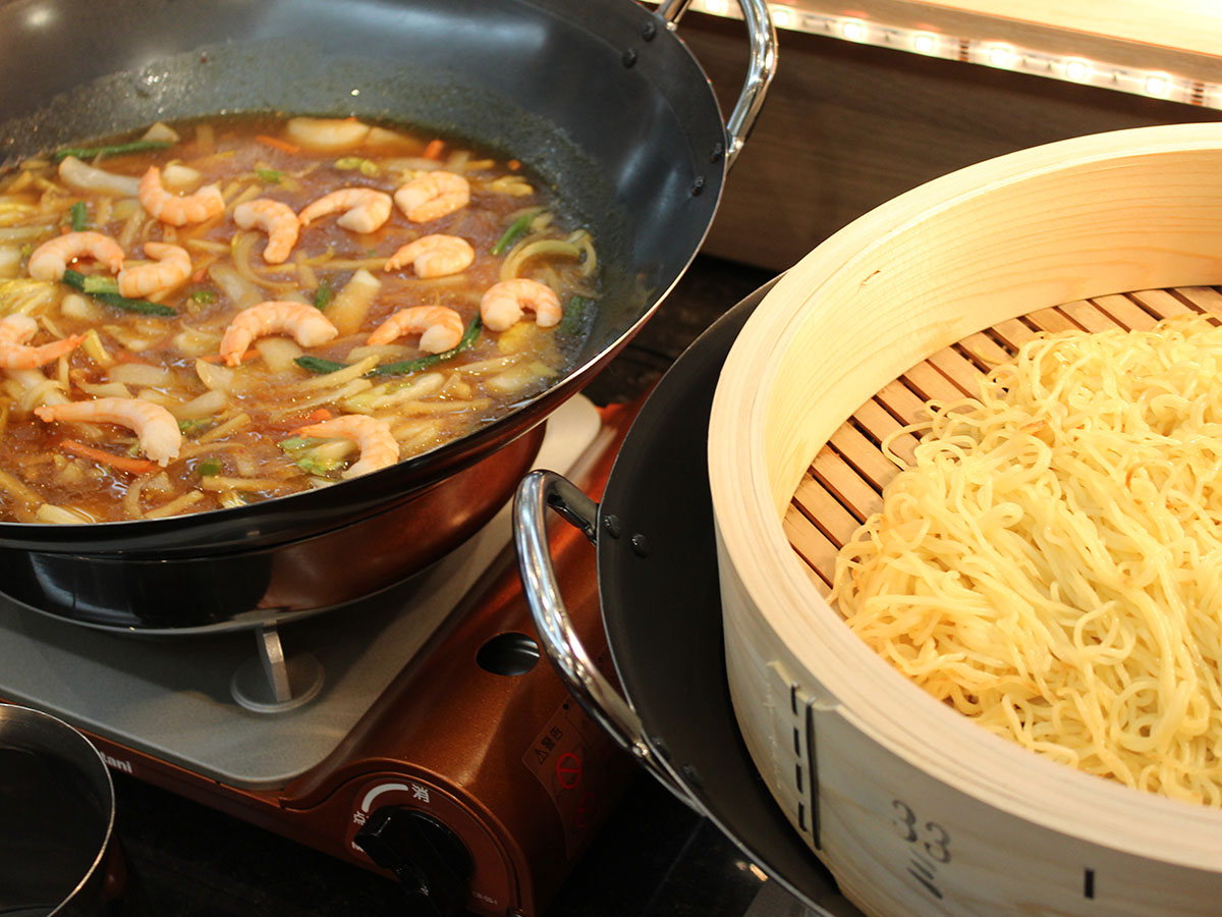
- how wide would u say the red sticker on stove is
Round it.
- roughly 3 cm
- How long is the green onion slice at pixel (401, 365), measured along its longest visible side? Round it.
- roughly 7 cm
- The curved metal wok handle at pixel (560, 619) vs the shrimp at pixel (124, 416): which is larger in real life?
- the curved metal wok handle
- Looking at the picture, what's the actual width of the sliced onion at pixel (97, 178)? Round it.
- roughly 1 cm
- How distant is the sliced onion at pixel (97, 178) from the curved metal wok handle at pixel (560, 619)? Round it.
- roughly 40 cm
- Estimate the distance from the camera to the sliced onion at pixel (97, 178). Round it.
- roughly 76 cm
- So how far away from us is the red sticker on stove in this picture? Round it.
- roughly 61 cm
